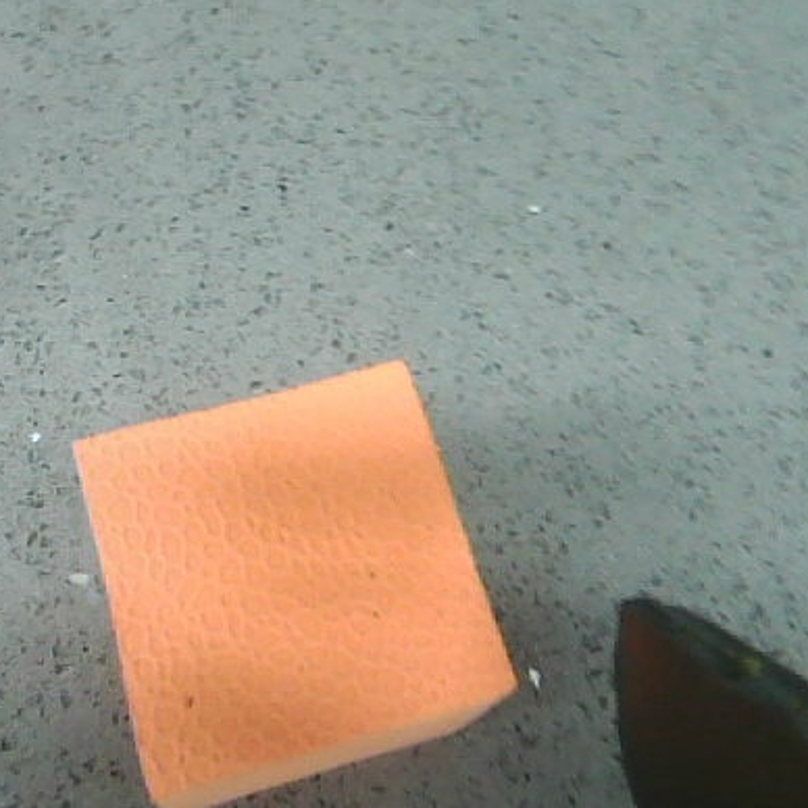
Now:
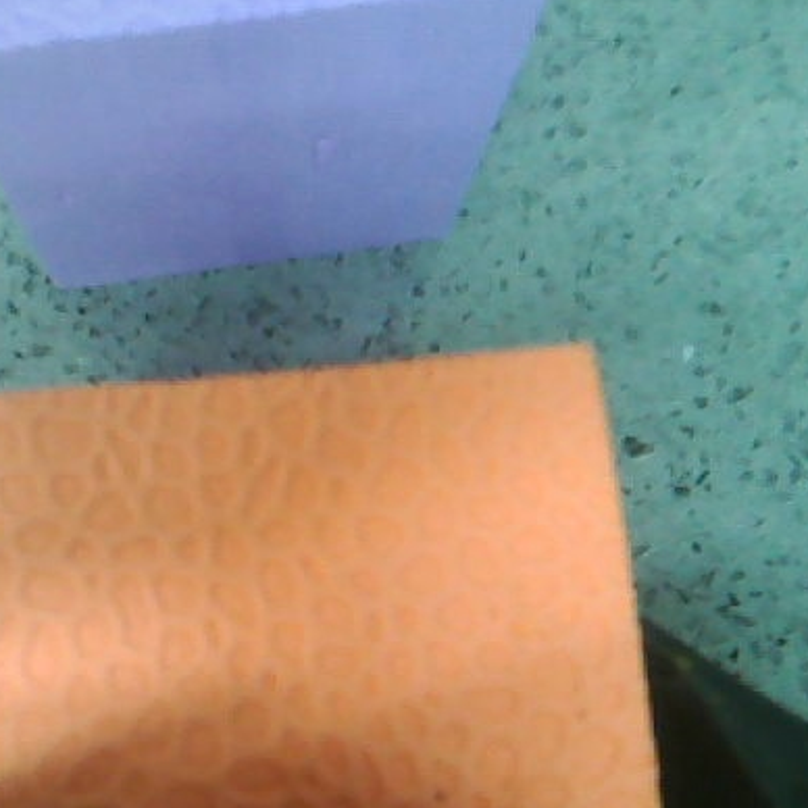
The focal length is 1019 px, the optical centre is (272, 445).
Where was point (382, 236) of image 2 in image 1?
out of view
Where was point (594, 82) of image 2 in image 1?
out of view
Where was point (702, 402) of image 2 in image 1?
out of view
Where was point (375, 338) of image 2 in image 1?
out of view
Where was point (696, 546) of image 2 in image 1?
out of view
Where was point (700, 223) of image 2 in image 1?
out of view
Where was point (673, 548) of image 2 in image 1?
out of view
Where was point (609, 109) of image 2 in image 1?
out of view
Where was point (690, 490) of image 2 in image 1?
out of view
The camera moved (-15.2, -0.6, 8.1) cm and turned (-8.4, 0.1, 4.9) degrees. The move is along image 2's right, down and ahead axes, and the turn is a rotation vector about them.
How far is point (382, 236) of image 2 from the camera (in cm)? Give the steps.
Same point in image 1: out of view, so can't triangulate
Estimated depth ~ 14.8 cm
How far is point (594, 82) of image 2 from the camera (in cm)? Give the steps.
Same point in image 1: out of view, so can't triangulate
Estimated depth ~ 15.8 cm
